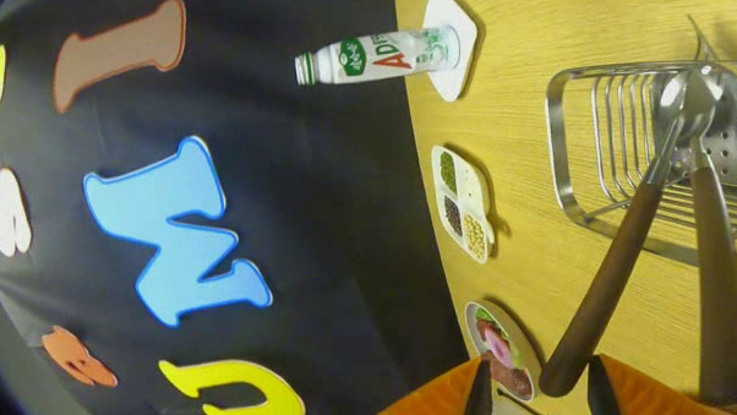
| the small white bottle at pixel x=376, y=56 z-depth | 43 cm |
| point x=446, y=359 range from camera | 76 cm |
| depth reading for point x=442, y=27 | 46 cm |
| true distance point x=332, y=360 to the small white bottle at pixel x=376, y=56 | 61 cm |
